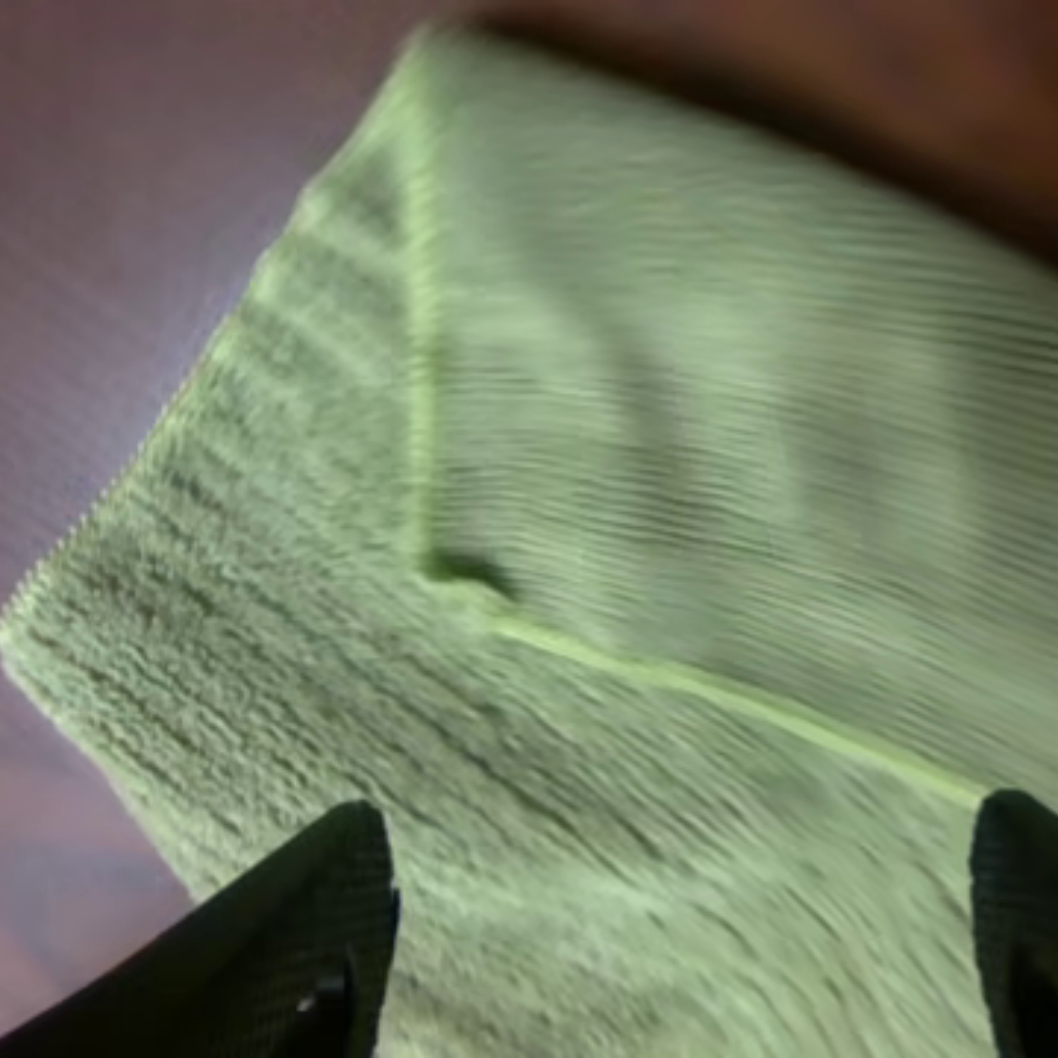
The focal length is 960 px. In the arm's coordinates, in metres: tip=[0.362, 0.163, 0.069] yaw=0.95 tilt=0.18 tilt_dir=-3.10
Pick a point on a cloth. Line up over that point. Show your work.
Cloth: pixel (677, 530)
Spot straight below the gripper: (715, 594)
Gap right in the picture ≈ -0.007 m
Gap up in the picture ≈ 0.011 m
Picture right, in the arm's axes = (cos(yaw), sin(yaw)) = (cos(0.95), sin(0.95)) = (0.582, 0.813)
Picture up, in the arm's axes = (-sin(yaw), cos(yaw)) = (-0.813, 0.582)
Move = gap right · picture right + gap up · picture up = -0.007 · (0.582, 0.813) + 0.011 · (-0.813, 0.582) = (-0.013, 0.001) m
Goal = tip + move = (0.362, 0.163) + (-0.013, 0.001) = (0.349, 0.164) m
Length of the move = √((-0.013)² + 0.001²) = 0.013 m
Lined up already (within 0.02 m)? 0.013 < 0.02, so yes
